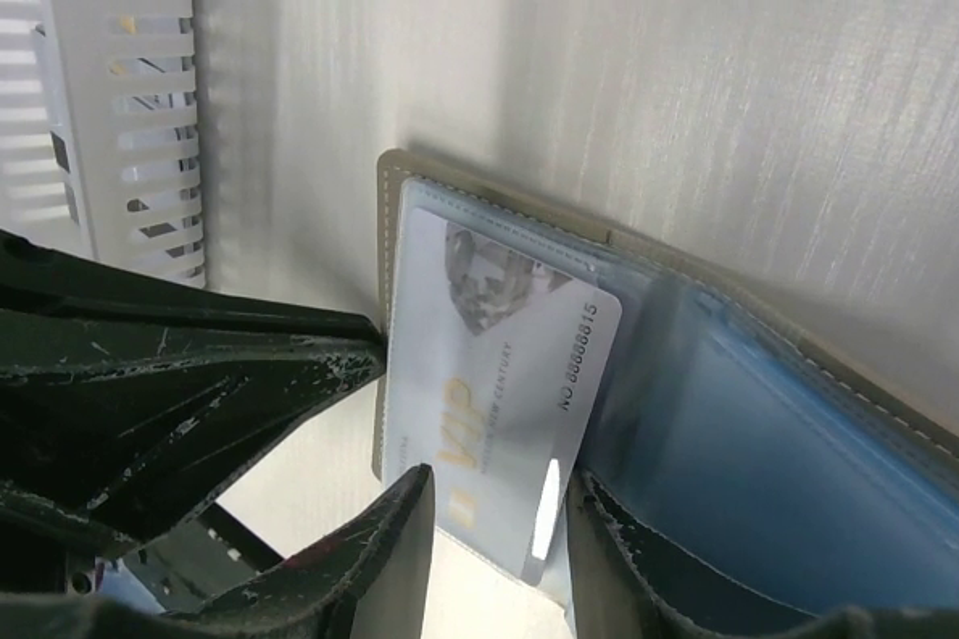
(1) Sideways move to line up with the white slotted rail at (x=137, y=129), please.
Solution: 97 millimeters to the left, more or less.
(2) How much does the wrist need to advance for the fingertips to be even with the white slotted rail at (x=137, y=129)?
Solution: About 81 millimeters along the axis.
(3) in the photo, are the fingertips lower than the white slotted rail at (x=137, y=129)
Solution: Yes.
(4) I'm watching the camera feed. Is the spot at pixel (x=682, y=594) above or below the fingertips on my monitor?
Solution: In the photo, the spot at pixel (x=682, y=594) is below the fingertips.
